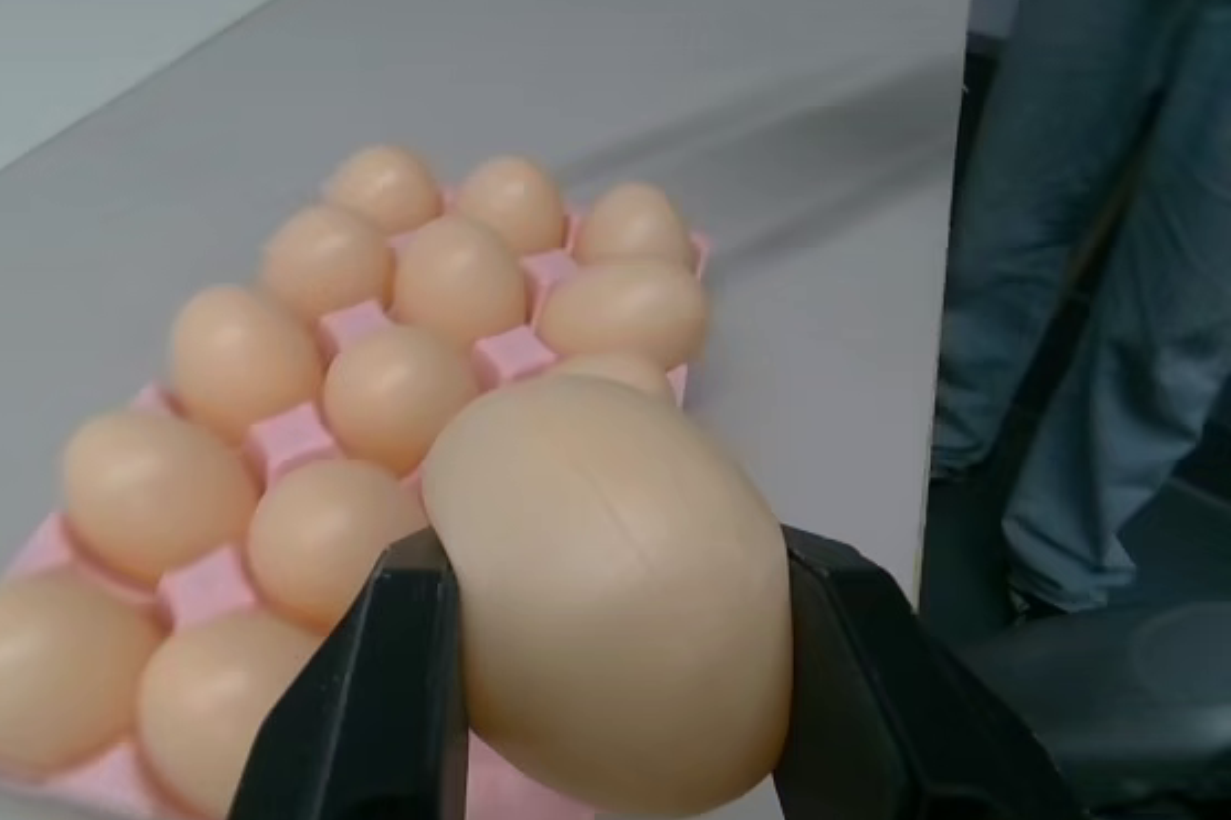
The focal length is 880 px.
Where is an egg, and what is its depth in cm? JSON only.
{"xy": [619, 560], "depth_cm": 7.9}
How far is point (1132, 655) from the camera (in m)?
0.367
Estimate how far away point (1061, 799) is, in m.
0.065
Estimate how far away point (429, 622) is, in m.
0.075
